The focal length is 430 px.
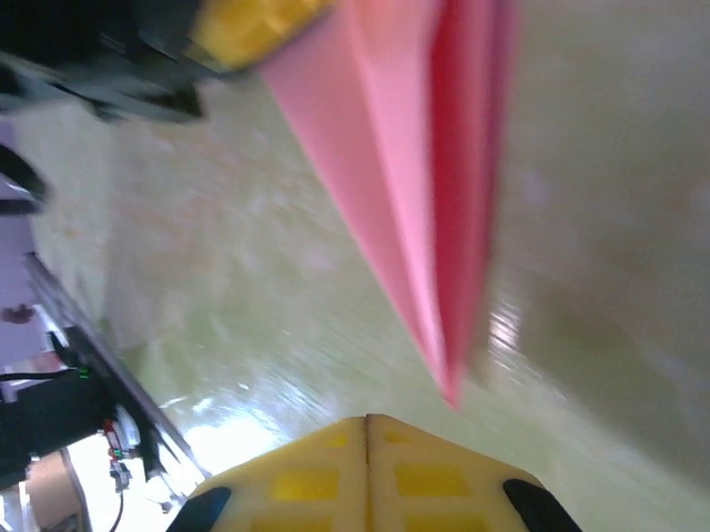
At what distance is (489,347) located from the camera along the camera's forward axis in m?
0.11

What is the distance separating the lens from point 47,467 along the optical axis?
688 mm

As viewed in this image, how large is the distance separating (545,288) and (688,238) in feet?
0.09

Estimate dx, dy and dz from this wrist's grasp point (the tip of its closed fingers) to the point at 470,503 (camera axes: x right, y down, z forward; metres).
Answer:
(0.014, -0.004, -0.035)

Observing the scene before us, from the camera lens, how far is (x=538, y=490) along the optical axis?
61mm

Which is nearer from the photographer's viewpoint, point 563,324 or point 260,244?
point 563,324

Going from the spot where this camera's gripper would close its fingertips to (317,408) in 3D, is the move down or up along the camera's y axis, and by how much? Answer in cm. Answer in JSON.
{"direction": "down", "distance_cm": 2.0}

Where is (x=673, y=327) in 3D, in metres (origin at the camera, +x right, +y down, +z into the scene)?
(0.061, 0.012, 0.082)

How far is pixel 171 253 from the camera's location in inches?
9.56

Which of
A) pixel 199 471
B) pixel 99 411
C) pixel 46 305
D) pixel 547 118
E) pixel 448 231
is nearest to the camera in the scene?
pixel 547 118

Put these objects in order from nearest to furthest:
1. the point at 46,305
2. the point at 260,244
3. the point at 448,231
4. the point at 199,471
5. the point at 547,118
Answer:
the point at 547,118 < the point at 448,231 < the point at 260,244 < the point at 199,471 < the point at 46,305

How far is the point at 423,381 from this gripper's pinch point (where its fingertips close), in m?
0.04

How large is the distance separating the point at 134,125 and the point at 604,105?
240 millimetres

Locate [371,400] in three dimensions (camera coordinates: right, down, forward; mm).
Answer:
(4, 46, 149)

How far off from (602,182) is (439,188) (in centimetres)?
3.8

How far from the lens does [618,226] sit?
0.280 feet

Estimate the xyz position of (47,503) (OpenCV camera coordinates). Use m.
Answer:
(-0.486, 0.370, 0.668)

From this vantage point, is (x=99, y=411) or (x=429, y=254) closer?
(x=429, y=254)

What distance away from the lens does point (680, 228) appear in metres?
0.08

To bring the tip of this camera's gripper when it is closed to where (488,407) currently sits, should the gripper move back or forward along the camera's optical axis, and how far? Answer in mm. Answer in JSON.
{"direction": "forward", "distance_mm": 23}

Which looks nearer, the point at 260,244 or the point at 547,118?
the point at 547,118

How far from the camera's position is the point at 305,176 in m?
0.15

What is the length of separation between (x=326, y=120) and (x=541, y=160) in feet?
0.23

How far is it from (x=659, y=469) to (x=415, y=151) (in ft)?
0.30

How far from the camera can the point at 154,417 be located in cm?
32.8

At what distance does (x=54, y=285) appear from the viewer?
1.647 feet
